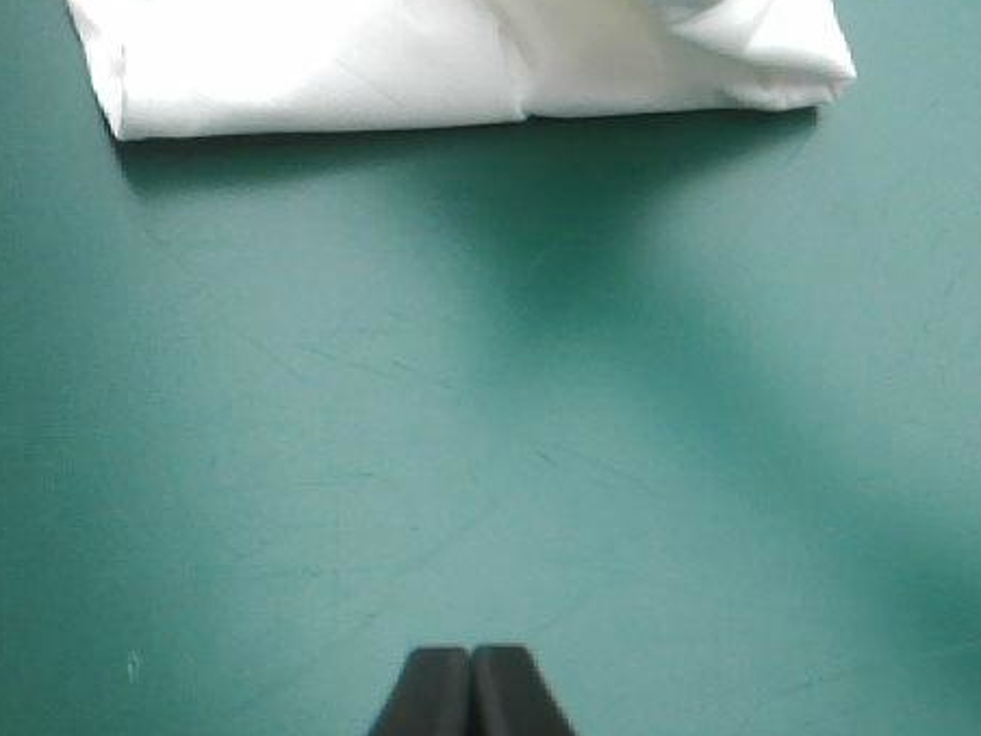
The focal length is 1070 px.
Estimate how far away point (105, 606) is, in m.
0.334
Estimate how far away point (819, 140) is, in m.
0.428
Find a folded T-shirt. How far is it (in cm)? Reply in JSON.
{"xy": [456, 46], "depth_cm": 39.5}
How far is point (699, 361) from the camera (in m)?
0.391
